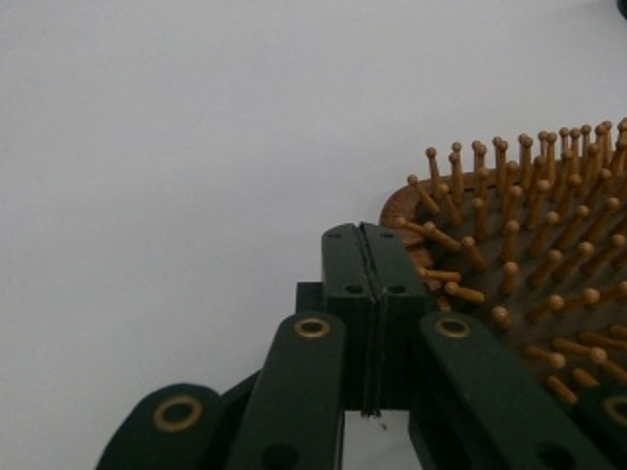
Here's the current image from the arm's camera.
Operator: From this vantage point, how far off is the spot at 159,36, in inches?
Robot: 8.9 in
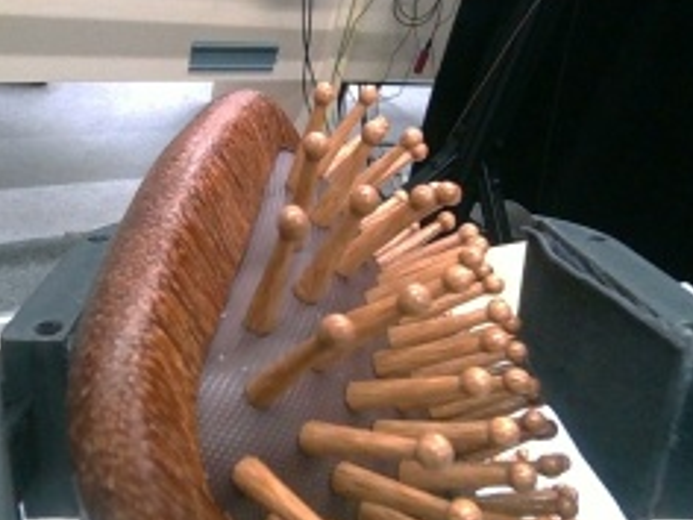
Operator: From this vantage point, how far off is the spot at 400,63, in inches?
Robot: 64.4 in
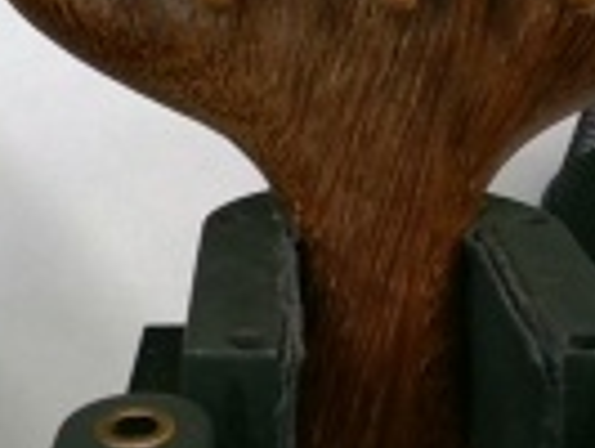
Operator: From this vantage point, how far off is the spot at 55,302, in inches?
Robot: 9.9 in
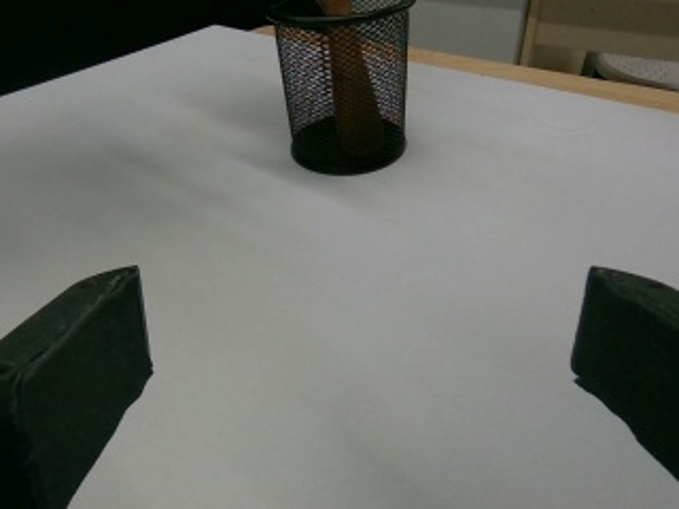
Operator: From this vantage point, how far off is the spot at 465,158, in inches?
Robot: 12.5 in
